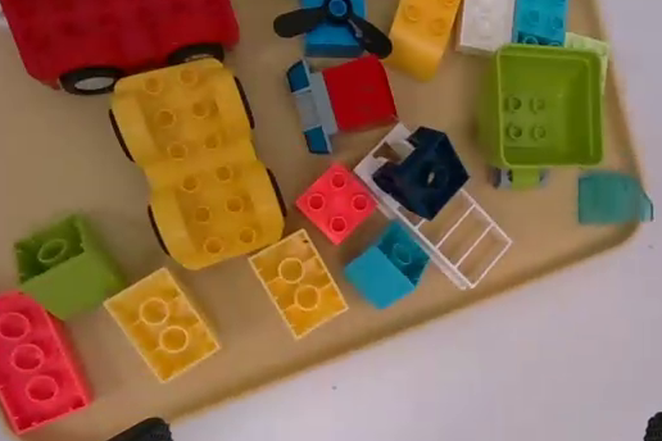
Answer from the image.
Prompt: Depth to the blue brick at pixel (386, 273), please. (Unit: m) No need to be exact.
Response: approx. 0.27 m

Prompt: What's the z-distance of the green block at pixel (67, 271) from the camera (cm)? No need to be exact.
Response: approx. 23 cm

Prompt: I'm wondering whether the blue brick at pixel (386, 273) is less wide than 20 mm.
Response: no

